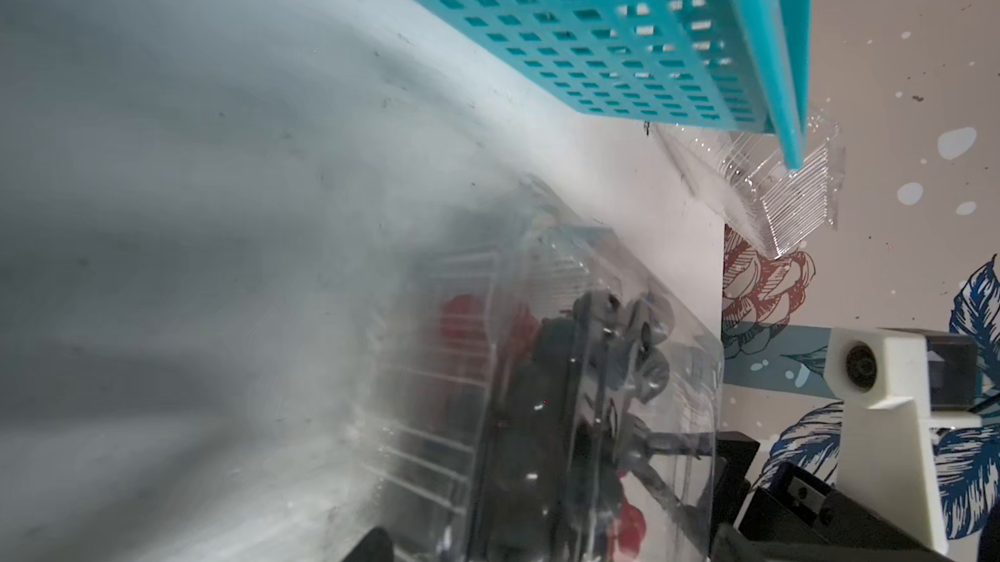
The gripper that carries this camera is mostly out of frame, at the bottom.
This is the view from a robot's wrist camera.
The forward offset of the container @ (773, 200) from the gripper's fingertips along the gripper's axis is 22.7 centimetres.
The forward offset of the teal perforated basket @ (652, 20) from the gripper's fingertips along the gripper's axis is 6.8 centimetres.
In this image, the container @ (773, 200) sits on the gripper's right.
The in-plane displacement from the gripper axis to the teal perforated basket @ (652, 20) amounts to 2.7 centimetres to the right and 9.8 centimetres up.
